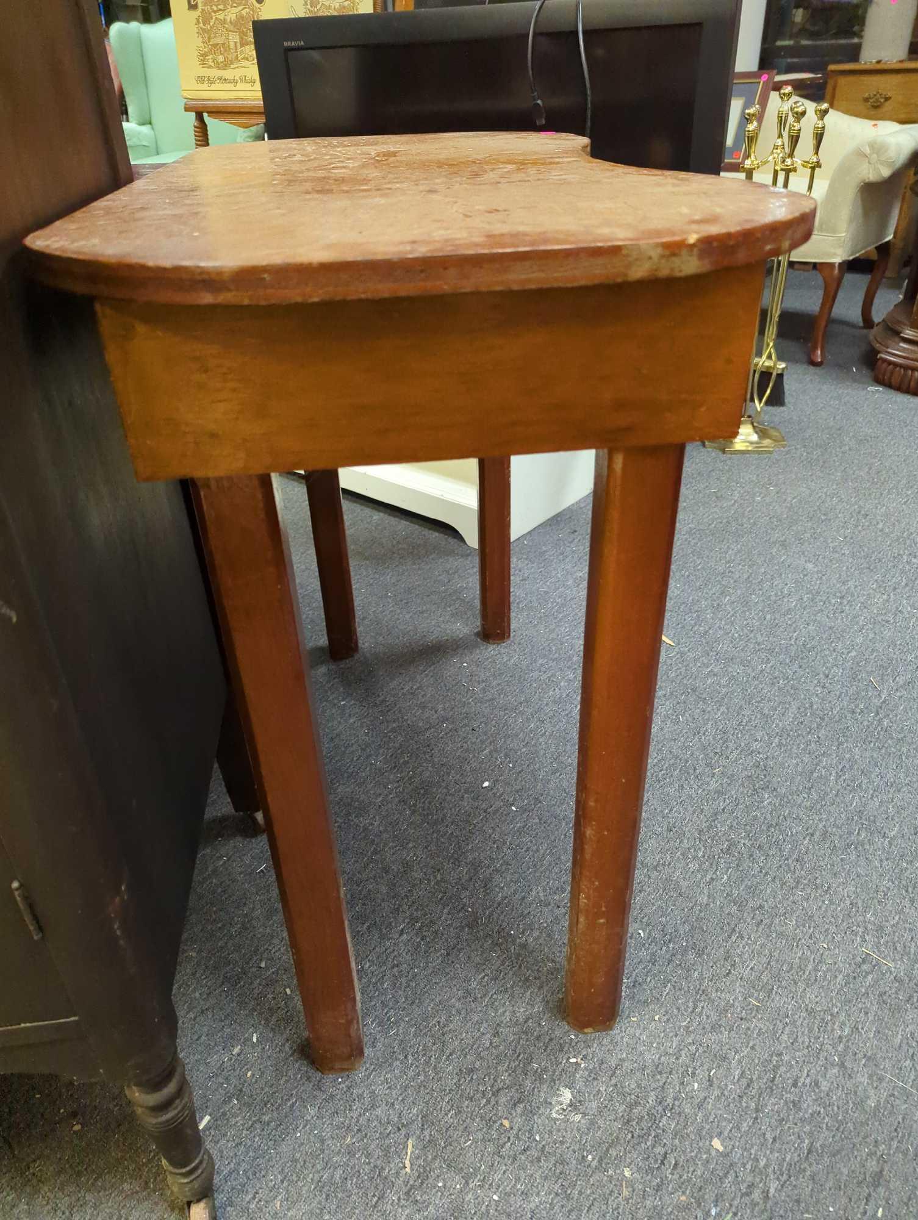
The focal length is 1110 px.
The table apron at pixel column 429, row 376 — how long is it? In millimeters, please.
386 mm
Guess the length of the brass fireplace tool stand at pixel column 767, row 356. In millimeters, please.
776 mm
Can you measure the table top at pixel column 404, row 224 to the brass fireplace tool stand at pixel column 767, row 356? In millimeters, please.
1951 mm
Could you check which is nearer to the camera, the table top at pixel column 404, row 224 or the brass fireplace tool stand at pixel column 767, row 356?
The table top
